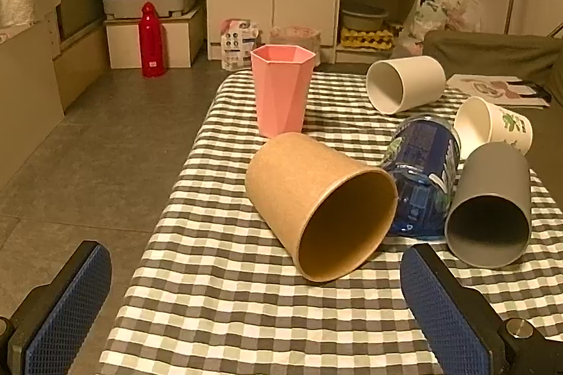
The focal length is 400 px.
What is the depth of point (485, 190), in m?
0.250
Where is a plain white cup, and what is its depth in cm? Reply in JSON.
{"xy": [404, 83], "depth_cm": 46.6}
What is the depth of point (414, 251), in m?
0.104
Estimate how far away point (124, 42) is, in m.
2.016
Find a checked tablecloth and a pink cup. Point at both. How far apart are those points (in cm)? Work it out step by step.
Checked tablecloth: at (269, 374), depth ≈ 20.1 cm
Pink cup: at (280, 87), depth ≈ 40.6 cm
Gap in the image plane ≈ 19.2 cm
Depth gap = 40.6 - 20.1 = 20.5 cm
Distance = sqrt(gap in the image plane^2 + depth gap^2) = sqrt(19.2^2 + 20.5^2) = 28.1 cm
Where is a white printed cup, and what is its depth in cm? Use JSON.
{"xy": [494, 127], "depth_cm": 36.2}
